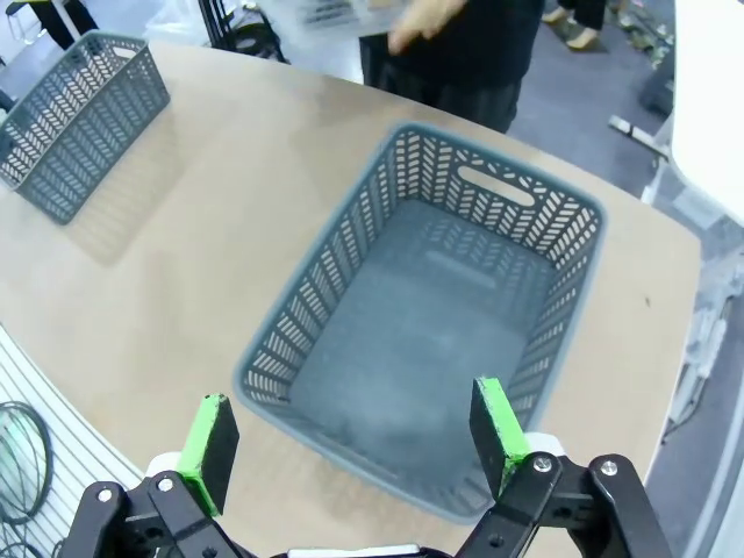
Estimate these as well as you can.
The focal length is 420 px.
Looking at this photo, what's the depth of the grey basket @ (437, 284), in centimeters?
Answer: About 46.0 cm.
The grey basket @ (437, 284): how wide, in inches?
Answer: About 8.7 in.
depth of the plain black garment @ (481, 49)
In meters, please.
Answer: About 0.563 m.
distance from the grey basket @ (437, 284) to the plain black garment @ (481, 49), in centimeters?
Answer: About 38.8 cm.
